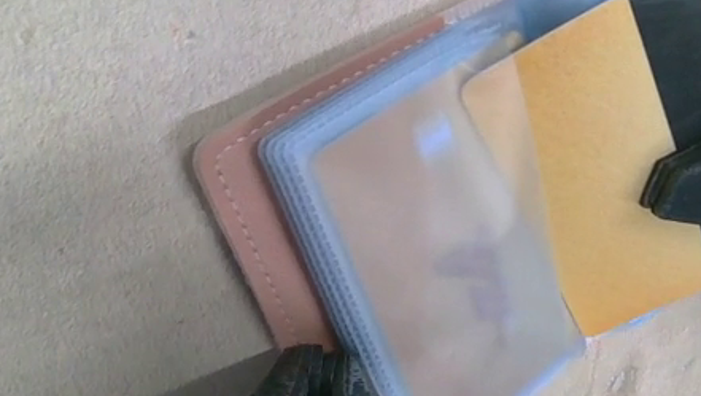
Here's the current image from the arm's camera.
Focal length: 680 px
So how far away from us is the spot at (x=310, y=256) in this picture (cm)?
14.0cm
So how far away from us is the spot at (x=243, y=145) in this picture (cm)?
12.8cm
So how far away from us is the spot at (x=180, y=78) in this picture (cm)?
12.2cm
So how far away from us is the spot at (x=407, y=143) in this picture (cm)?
14.2cm
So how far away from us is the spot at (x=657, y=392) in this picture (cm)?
22.1cm
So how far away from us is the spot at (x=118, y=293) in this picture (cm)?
12.8cm
